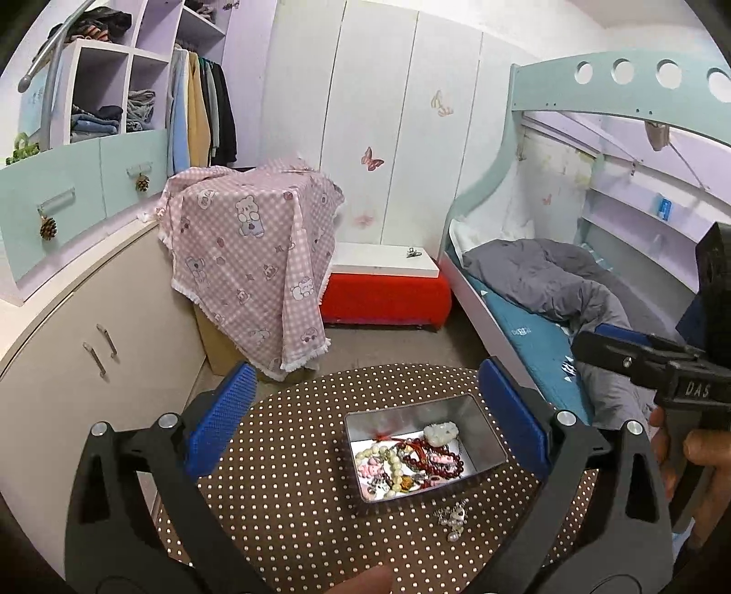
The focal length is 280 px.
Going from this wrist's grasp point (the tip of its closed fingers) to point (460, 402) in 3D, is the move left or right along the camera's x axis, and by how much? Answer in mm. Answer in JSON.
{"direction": "right", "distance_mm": 103}

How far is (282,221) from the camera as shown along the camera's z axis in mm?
799

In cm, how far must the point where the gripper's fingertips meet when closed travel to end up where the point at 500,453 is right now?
19.5

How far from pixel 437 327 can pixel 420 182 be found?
0.83 meters

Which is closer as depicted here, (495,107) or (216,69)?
(216,69)

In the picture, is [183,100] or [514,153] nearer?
[183,100]

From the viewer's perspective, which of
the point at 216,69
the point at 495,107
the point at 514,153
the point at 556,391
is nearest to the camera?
the point at 556,391

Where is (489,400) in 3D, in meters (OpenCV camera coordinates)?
(0.048, 0.046, 0.096)

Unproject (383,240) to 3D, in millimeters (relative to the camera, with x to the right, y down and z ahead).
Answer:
(93, -252, 1642)

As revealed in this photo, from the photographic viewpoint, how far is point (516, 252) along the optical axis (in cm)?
134.9

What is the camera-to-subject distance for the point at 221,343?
1.01 metres

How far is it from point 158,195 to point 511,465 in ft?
3.83

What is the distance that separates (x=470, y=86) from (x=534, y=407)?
1695mm

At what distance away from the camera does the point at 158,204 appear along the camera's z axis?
674 millimetres

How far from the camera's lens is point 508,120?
1302 mm

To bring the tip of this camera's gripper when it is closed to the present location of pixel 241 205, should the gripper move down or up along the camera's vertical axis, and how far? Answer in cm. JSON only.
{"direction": "up", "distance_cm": 26.7}

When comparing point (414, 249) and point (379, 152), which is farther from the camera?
point (414, 249)

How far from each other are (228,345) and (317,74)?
4.462 ft

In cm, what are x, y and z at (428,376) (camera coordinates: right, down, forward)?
(8.7, 13.3, 37.9)

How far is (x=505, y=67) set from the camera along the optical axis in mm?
1146

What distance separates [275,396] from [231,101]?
1.41m

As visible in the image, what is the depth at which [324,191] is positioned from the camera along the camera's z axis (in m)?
1.17

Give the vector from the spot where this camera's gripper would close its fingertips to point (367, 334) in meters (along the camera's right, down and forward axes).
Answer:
(-0.001, 0.244, 1.383)

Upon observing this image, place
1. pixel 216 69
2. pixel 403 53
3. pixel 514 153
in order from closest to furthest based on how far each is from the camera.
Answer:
1. pixel 216 69
2. pixel 403 53
3. pixel 514 153

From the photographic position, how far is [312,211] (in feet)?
3.42

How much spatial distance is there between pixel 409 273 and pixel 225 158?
3.507 ft

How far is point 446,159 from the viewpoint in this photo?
1.43m
